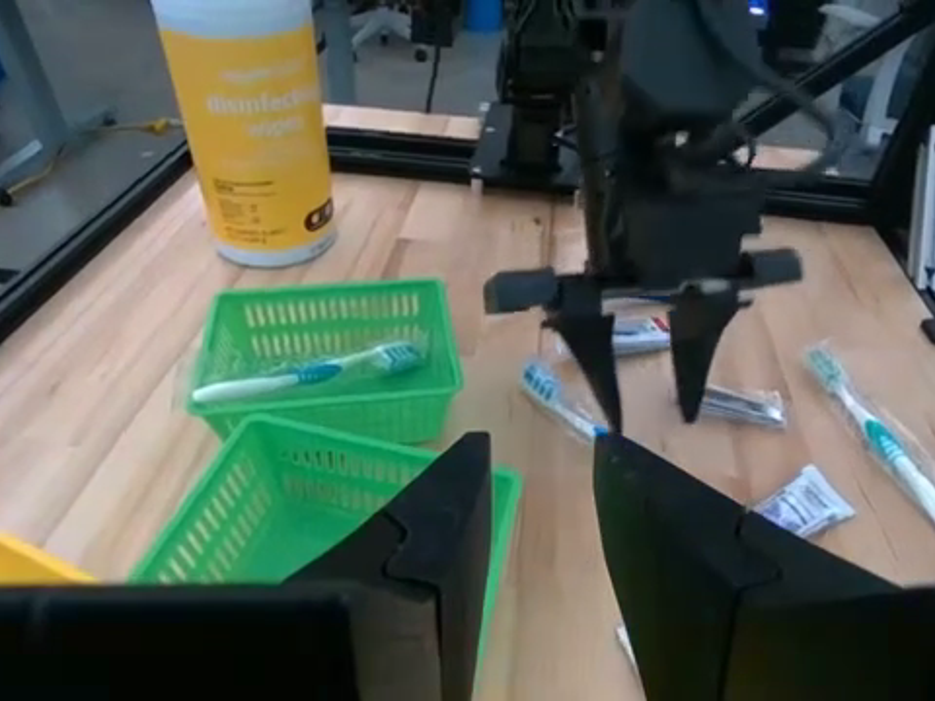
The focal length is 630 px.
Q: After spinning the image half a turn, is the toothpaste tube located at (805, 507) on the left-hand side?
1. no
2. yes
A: 2. yes
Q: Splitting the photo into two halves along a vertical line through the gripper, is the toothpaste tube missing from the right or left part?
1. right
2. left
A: 2. left
